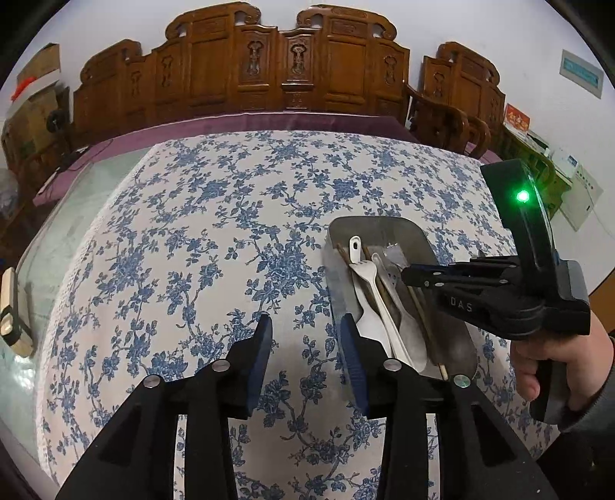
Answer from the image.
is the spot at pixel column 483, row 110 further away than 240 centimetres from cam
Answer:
No
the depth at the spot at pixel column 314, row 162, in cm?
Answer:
About 45.4 centimetres.
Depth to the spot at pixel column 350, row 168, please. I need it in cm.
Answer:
Somewhere near 44.7 centimetres.
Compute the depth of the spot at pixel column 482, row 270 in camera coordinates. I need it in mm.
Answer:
167 millimetres from the camera.
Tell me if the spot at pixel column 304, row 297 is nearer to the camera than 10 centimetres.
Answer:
No
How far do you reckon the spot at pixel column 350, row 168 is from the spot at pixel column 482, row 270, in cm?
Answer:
34.8 centimetres or so.
